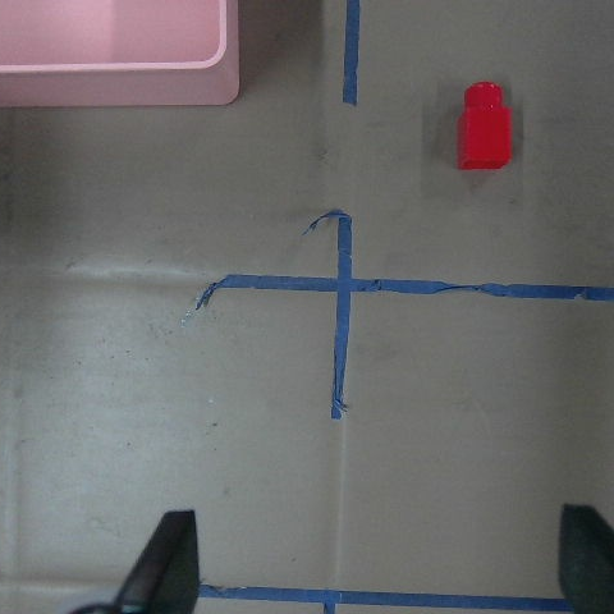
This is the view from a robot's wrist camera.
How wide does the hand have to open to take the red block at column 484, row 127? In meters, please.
About 0.036 meters, judging by the image.
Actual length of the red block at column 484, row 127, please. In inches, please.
2.4 inches.
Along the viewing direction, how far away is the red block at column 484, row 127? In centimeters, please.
Roughly 41.3 centimeters from the viewpoint.
